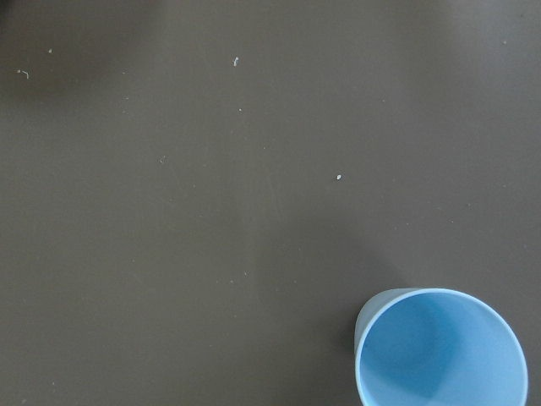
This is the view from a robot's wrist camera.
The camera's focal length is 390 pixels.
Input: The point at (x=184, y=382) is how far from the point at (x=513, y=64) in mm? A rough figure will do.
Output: 317mm
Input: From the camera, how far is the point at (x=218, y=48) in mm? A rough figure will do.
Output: 293mm
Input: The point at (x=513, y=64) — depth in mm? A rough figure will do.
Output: 273mm
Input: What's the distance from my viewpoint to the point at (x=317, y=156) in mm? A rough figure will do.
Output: 278mm
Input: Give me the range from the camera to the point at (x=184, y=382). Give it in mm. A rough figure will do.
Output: 271mm
